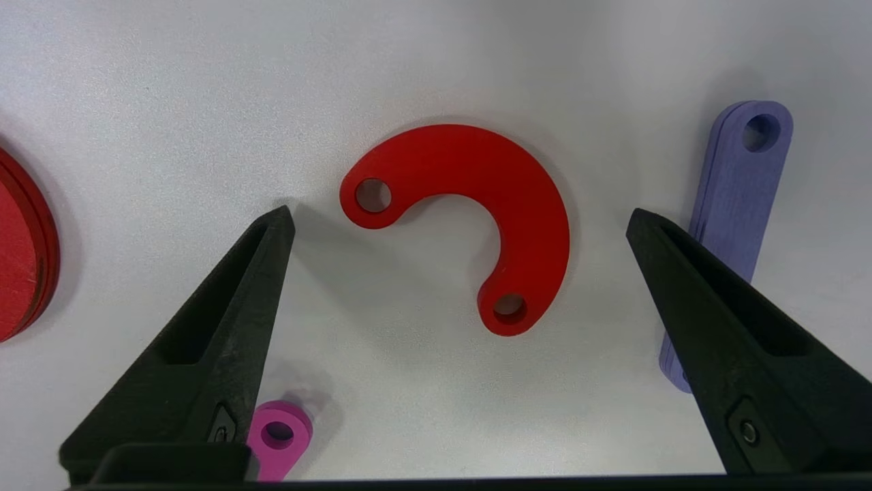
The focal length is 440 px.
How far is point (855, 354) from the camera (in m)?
0.144
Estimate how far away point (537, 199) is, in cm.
11.9
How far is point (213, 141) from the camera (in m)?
0.120
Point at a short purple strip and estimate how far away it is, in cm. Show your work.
Position in the image: (733, 232)
Edges: (701, 174), (774, 195)
Apparent size = sqrt((774 - 701)^2 + (195 - 174)^2) = 76 px
Real size ≈ 2.0 cm
Distance = focal length * real size / apparent size = 440 * 2.0 / 76 = 11.6 cm
